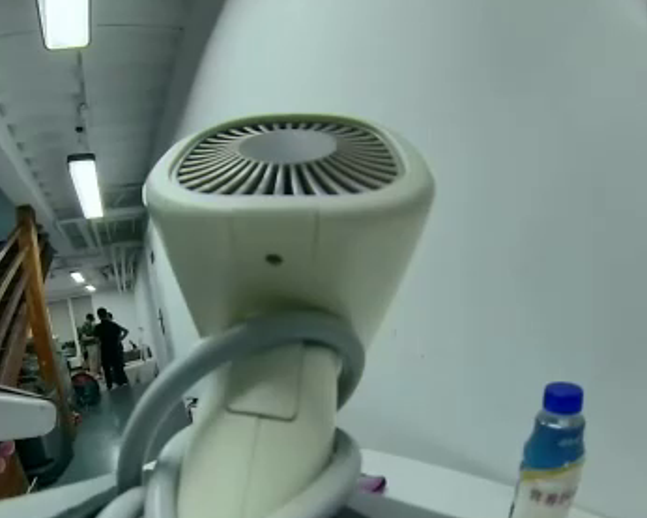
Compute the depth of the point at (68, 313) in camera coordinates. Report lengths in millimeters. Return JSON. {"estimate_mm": 3189}
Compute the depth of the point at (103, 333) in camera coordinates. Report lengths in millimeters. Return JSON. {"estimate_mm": 3257}
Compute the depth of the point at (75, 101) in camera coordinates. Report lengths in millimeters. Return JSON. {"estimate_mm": 1430}
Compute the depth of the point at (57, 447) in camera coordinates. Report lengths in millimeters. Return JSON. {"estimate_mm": 1128}
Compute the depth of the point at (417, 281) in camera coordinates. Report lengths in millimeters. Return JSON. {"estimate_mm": 517}
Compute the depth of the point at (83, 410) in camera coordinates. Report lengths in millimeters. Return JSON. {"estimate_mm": 2345}
